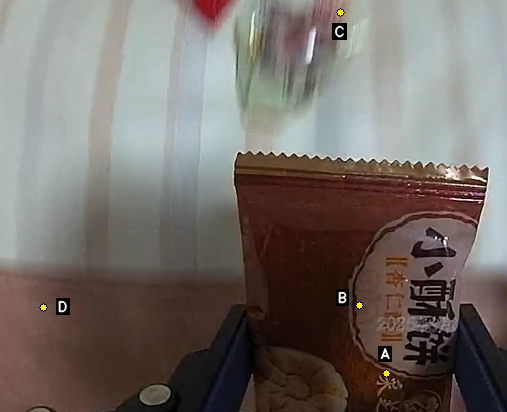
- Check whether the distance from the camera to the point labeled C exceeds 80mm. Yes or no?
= yes
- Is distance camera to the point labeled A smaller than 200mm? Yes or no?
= yes
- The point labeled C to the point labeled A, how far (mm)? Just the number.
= 173
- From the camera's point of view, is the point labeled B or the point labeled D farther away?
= point labeled D
